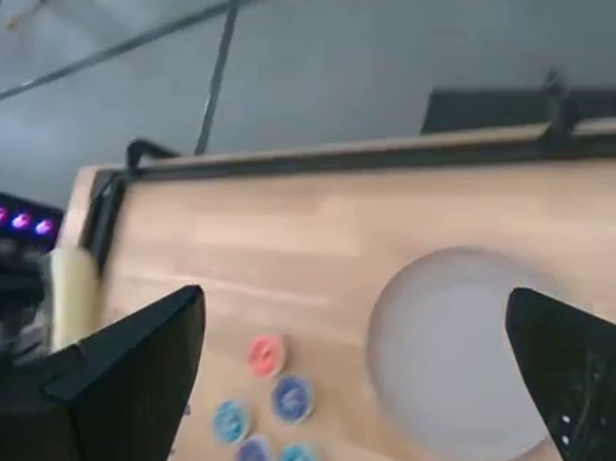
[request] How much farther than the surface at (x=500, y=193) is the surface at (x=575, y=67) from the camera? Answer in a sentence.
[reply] The gap is 78.5 cm.
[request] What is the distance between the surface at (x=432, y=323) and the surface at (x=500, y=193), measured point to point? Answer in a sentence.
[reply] My estimate is 13.9 cm.
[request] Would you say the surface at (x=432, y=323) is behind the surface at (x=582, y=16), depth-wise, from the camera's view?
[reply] Nope.
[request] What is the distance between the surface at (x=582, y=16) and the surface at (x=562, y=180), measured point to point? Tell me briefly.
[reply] Just about 112.3 cm.
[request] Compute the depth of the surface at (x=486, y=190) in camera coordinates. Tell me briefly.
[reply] About 44.0 cm from the camera.
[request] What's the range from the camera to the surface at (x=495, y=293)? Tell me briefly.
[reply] Approximately 40.8 cm.
